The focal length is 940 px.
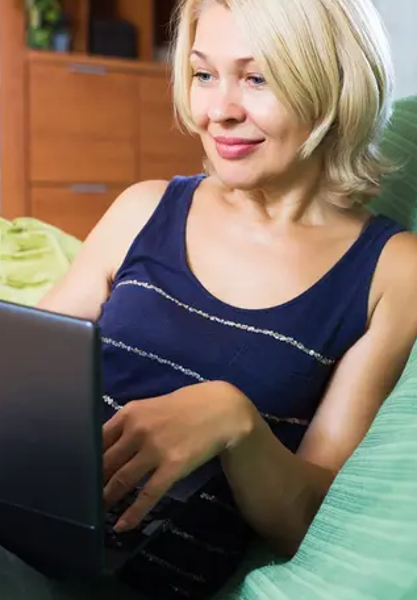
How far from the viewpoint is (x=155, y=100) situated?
12.2 ft

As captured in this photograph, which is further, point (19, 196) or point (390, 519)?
point (19, 196)

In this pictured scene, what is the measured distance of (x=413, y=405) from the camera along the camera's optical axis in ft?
2.42

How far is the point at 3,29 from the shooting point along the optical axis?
3.31 meters

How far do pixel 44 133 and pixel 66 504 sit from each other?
9.64ft

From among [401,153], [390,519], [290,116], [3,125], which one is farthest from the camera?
[3,125]

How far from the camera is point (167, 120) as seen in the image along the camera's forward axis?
375 centimetres

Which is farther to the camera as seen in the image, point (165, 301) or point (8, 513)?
point (165, 301)

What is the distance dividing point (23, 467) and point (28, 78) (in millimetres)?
2918

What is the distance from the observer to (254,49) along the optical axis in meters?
1.01

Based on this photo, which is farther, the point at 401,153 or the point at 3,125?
the point at 3,125

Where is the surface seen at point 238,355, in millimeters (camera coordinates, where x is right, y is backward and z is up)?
(33, -1021, -61)

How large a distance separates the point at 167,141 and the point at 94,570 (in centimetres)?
323

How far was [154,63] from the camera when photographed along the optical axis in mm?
3718

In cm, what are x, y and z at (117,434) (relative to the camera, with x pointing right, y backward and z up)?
(-8, -82, -12)

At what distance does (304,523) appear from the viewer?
93cm

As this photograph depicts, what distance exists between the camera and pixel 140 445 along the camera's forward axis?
80cm

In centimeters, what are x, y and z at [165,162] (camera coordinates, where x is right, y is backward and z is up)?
(-18, -380, 56)

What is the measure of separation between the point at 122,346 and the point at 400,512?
490mm

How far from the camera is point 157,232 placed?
3.83 ft

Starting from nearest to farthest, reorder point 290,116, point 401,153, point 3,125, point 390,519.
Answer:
point 390,519 → point 290,116 → point 401,153 → point 3,125

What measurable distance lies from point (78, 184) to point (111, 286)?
238 cm

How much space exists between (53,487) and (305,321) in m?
0.46
